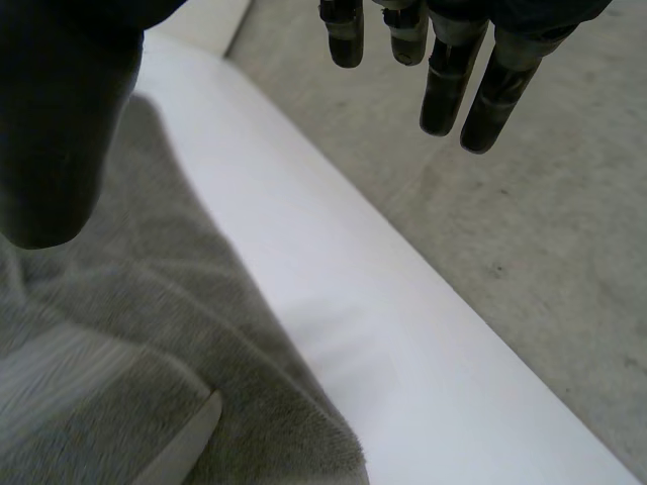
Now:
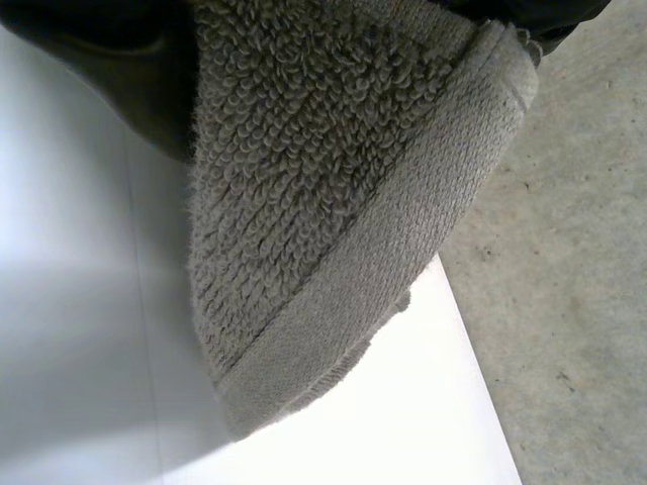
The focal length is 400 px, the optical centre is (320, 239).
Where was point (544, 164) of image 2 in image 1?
[510, 167]
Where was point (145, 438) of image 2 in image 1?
out of view
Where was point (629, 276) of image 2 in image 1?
[642, 241]
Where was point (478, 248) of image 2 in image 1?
[487, 267]
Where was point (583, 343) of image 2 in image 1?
[632, 321]
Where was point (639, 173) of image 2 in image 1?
[601, 143]
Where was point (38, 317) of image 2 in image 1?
out of view
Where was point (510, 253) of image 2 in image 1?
[519, 261]
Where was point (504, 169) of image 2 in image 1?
[476, 185]
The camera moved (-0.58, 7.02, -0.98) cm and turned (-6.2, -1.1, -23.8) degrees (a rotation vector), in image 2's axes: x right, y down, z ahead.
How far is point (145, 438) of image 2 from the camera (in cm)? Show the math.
Match in image 1: out of view, so can't triangulate
Depth by eye ≈ 19.3 cm
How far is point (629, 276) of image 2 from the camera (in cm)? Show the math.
Match in image 1: (642, 241)
Lens distortion: small
With the camera's turn undone = (642, 241) rotated by (6.2, 1.1, 23.8) degrees = (631, 331)
Shift in y = 331 - 276 = 55 px
Pixels from centre = 331 - 239 = 92 px
Depth = (focal length · move down - pixels from centre · move ahead) / shift = (400 · 7.02 - 92 · (-0.98)) / 55 = (2808 - (-90.16)) / 55 = 2898.16 / 55 = 52.7 cm
